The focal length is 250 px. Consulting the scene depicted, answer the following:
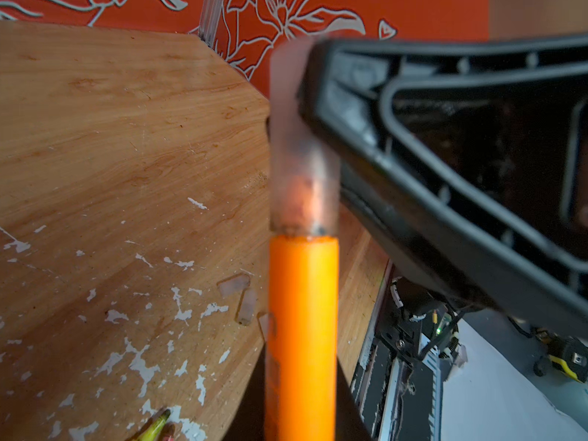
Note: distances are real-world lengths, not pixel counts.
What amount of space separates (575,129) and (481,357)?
0.538m

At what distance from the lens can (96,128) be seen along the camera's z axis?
1.122 feet

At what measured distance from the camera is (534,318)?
0.193ft

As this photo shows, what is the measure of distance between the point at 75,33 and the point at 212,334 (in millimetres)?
550

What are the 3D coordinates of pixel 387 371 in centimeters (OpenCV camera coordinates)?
(12.7, 19.2, 34.8)

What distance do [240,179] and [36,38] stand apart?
38.1 centimetres

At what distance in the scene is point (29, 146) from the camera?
28.4 cm

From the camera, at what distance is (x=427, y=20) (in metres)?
0.495

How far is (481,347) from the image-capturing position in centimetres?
46.9

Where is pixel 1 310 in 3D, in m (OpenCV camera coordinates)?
(-0.237, 0.068, 0.202)

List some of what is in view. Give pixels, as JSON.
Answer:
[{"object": "cap", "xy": [301, 178]}]

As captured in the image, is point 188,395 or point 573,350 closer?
point 188,395

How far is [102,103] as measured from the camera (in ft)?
1.219

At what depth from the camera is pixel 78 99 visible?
35.5cm

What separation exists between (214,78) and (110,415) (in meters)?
0.589

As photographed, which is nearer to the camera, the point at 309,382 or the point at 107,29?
the point at 309,382

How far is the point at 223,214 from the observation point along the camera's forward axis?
363 mm

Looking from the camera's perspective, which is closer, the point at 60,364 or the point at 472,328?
the point at 60,364
